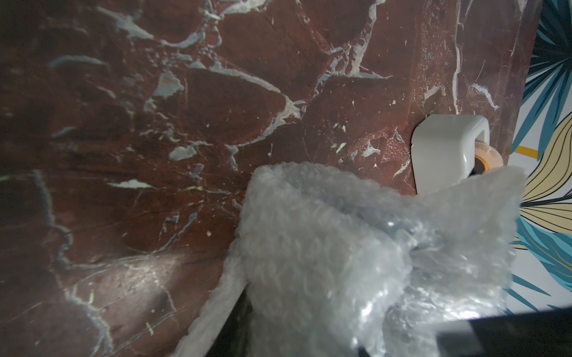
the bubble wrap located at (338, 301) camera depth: 6.3 cm
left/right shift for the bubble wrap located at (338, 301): 1.7 cm to the right
